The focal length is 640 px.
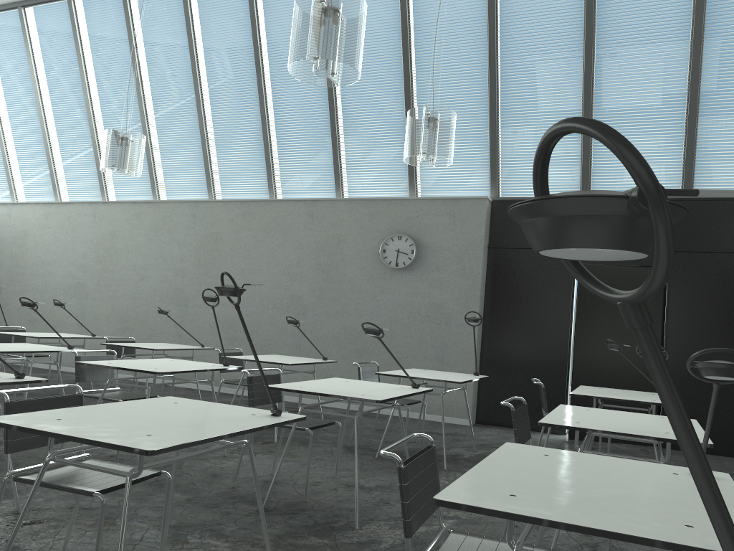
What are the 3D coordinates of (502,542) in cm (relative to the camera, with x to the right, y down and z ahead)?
(42, 82, 195)

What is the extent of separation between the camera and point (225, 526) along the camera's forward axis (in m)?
3.13

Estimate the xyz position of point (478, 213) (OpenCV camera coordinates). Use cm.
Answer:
(125, -70, 713)

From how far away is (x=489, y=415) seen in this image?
706cm

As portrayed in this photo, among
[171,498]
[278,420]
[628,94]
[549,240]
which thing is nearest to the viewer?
[549,240]

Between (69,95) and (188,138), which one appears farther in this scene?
(69,95)

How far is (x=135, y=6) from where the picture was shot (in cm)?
868

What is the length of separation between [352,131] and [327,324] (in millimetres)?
2377

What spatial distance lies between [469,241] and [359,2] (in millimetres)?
4300

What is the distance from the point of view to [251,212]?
8.33m

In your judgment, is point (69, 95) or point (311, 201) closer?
point (311, 201)

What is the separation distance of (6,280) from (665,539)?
10.7 meters

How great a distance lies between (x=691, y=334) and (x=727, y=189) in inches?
59.3

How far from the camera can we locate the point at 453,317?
7.10 metres

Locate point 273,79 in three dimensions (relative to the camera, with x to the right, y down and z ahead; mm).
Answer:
(-1193, -2490, 8105)

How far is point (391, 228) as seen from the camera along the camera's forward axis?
7517 mm

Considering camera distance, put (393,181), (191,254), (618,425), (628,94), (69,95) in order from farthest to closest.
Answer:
(69,95)
(191,254)
(393,181)
(628,94)
(618,425)

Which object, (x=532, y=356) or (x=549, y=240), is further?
(x=532, y=356)

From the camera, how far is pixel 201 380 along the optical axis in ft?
14.7

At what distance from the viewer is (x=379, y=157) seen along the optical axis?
7772 mm

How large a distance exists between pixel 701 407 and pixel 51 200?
948 cm

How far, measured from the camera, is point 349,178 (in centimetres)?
796

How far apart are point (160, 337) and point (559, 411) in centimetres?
658
